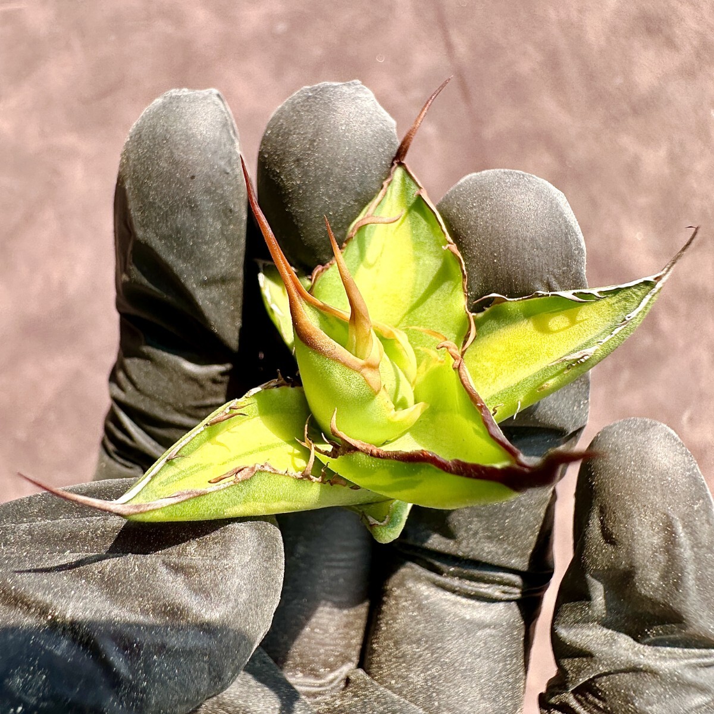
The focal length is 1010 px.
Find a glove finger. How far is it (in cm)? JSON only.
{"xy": [293, 201], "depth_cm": 15.4}
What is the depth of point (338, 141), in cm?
15.1
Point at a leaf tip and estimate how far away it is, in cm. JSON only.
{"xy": [417, 124], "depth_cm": 13.6}
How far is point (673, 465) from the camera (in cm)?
15.6
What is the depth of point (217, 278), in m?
0.158
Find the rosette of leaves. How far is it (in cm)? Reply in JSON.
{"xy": [390, 379], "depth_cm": 13.0}
